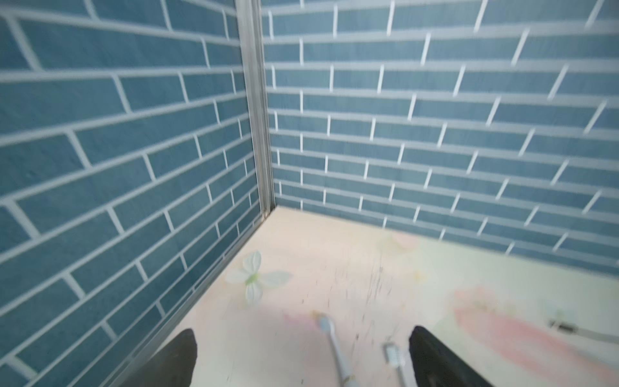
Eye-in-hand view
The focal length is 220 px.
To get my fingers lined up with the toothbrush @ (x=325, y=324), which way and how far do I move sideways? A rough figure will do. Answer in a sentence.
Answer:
The lateral shift required before the jaws line up with the toothbrush @ (x=325, y=324) is 3 centimetres right.
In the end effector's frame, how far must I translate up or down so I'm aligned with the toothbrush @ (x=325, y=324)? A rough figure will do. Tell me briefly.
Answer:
The gripper should go 20 centimetres down.
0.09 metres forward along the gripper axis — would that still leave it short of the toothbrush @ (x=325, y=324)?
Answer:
yes
